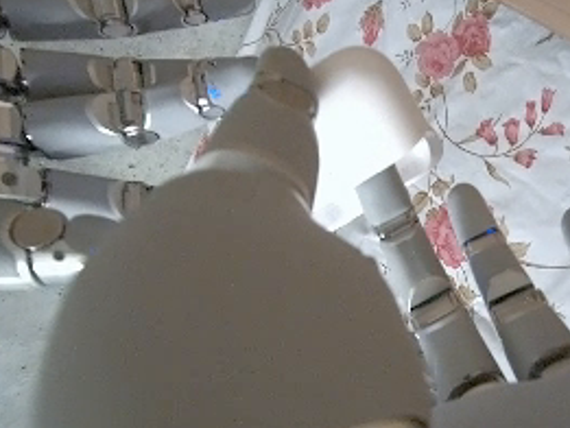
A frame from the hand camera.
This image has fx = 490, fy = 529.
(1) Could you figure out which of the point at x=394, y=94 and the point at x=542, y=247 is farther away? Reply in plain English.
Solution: Probably the point at x=542, y=247.
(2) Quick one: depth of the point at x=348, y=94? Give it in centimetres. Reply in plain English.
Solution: That's 14 centimetres.
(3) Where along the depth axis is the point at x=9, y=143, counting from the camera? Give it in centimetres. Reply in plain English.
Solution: That's 21 centimetres.
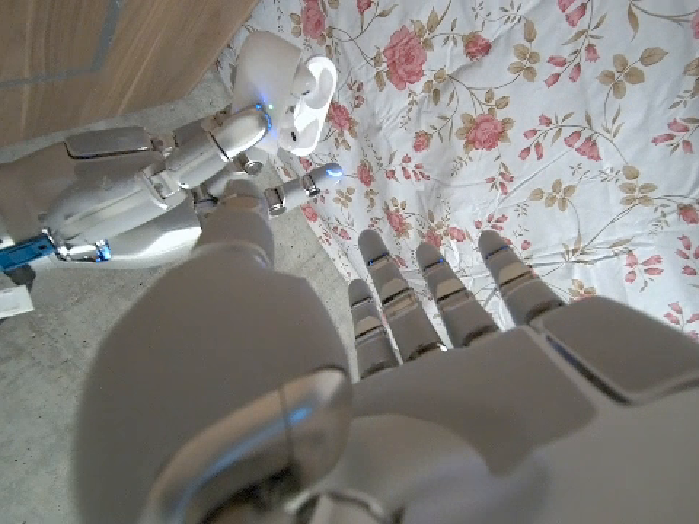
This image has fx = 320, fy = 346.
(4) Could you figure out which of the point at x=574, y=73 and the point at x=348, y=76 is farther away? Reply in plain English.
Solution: Probably the point at x=348, y=76.
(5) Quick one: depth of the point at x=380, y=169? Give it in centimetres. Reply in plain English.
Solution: That's 71 centimetres.
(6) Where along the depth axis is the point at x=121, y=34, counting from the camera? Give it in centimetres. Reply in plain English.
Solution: That's 52 centimetres.
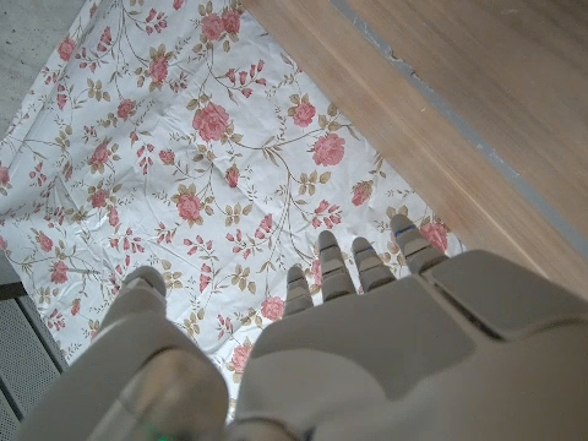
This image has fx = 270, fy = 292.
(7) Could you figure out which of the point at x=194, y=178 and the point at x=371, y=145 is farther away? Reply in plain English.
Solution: Probably the point at x=194, y=178.
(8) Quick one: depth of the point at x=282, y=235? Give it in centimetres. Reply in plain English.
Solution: That's 55 centimetres.
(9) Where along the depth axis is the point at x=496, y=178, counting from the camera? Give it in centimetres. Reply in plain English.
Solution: That's 24 centimetres.
